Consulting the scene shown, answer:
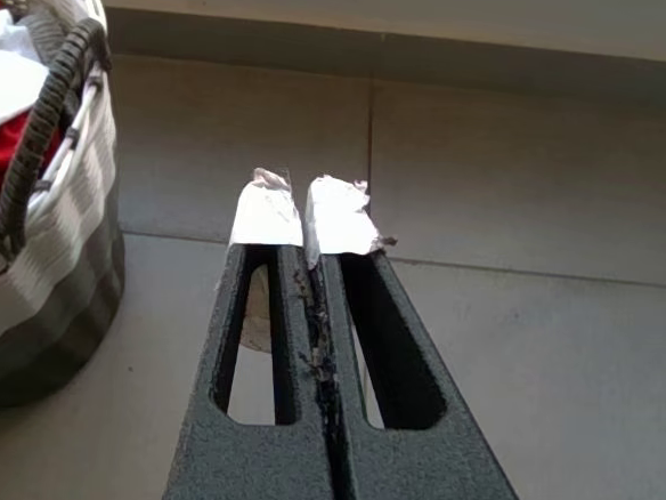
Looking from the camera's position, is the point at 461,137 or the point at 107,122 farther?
the point at 461,137

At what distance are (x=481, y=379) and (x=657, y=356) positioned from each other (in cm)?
18.4

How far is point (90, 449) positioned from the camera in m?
0.673

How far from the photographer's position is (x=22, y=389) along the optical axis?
24.44 inches

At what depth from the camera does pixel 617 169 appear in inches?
34.49

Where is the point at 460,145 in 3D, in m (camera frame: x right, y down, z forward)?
(0.141, -0.119, 0.861)

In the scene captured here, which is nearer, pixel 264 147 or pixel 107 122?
pixel 107 122

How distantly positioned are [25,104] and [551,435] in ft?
1.831

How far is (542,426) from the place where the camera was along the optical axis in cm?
73.8

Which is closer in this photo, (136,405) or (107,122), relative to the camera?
(107,122)

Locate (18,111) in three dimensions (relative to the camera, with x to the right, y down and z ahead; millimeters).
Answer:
(-192, -85, 433)

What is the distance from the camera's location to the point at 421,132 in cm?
86.0

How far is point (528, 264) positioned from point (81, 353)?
46.4 centimetres

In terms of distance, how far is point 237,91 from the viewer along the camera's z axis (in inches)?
33.81

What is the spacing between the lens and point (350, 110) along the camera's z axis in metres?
0.863

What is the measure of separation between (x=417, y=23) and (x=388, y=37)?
0.116 ft

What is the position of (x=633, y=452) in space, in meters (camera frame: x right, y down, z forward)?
(0.278, 0.189, 0.742)

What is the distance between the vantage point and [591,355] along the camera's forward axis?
0.777 meters

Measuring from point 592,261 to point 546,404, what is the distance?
17.0cm

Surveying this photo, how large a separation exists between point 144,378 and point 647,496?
0.478 m

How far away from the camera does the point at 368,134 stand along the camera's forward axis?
0.852 meters
